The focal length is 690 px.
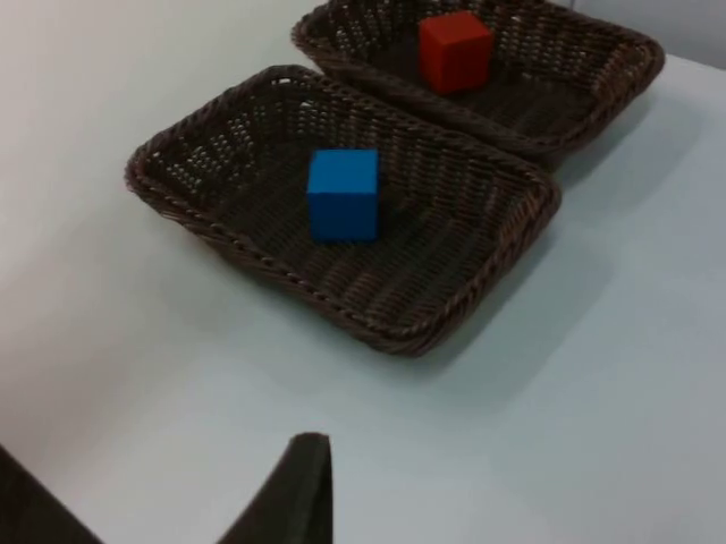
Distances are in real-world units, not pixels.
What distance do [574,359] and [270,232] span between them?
24.7cm

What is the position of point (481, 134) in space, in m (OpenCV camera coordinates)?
(0.092, -0.120, 0.528)

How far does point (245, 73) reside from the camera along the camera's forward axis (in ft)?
2.36

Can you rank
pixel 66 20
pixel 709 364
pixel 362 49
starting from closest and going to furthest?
1. pixel 709 364
2. pixel 362 49
3. pixel 66 20

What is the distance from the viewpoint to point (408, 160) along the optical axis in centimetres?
55.5

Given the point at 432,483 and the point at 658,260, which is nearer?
the point at 432,483

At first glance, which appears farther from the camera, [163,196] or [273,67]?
[273,67]

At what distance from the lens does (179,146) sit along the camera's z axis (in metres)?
0.55

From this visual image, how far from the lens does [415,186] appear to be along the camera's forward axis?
561 millimetres

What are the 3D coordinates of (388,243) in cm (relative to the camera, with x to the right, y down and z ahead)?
(2.1, -3.8, 53.2)

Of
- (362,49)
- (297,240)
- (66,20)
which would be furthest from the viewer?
(66,20)

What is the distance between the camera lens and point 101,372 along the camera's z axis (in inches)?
18.87

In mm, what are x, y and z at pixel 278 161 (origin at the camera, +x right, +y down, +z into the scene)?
(-72, -114, 602)

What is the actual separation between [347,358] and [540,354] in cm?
13.2

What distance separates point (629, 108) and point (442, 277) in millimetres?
289

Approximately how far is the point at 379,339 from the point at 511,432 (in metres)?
0.10

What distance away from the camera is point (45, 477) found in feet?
1.41

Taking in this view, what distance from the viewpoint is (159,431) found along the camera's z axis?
44.7 cm

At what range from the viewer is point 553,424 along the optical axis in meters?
0.44

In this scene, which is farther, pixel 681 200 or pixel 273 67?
pixel 273 67

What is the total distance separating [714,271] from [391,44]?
15.01 inches

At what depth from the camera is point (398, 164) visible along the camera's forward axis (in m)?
0.56

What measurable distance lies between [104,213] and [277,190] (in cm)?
14.7
